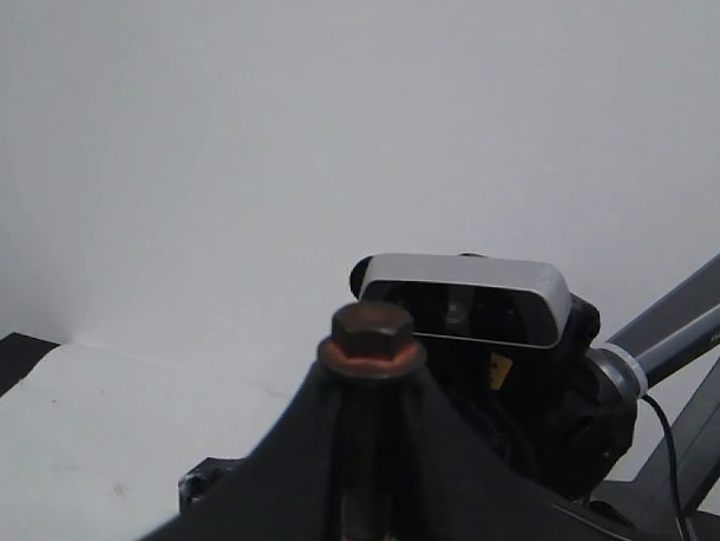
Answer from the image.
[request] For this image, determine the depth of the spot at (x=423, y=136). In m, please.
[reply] Approx. 0.580 meters
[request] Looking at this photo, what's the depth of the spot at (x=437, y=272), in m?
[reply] Approx. 0.201 meters
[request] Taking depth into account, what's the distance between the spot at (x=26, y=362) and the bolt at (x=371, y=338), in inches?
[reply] Approx. 30.9 inches
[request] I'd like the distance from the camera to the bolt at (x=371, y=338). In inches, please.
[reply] Approx. 3.9 inches
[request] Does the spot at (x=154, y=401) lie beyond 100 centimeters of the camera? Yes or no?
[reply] No
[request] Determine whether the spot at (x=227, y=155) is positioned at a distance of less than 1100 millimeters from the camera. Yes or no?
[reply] Yes
